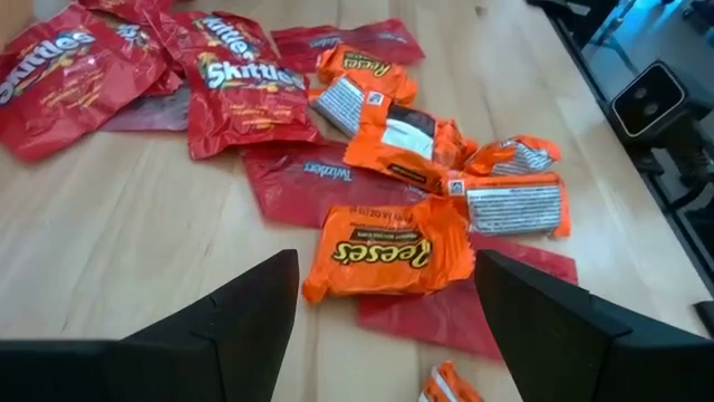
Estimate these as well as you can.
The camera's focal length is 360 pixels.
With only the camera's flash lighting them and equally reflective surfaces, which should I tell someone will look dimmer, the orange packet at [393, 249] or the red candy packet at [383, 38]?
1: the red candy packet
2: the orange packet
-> 1
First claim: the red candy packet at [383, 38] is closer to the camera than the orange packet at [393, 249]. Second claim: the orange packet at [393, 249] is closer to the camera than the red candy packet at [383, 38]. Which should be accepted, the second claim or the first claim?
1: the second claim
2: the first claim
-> 1
